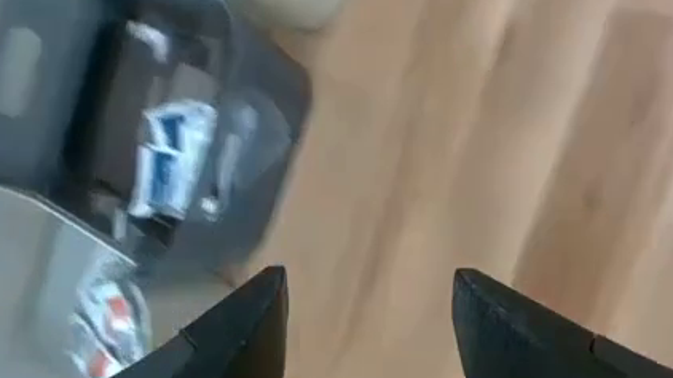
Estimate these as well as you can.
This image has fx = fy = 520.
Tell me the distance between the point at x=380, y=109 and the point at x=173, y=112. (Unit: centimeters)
13 cm
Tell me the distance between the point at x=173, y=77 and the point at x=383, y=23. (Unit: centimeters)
15 cm
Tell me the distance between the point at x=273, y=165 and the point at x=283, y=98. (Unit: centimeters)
4 cm
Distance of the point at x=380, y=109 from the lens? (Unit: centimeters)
28 cm
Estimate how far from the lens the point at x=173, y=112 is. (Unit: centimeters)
32 cm
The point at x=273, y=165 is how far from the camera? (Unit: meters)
0.28 m
